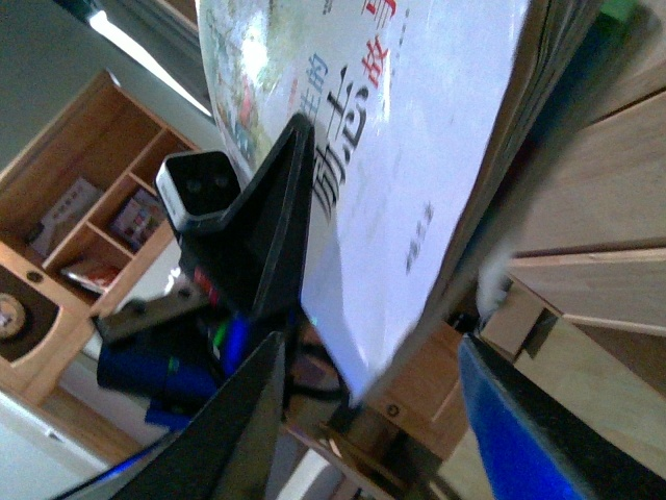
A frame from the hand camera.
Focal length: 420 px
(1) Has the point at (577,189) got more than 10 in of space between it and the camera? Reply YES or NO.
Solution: YES.
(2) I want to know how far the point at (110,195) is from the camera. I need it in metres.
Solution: 1.412
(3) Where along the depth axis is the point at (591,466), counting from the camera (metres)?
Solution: 0.061
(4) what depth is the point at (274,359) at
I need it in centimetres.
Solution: 9.0
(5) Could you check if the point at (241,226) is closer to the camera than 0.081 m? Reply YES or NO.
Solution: NO.
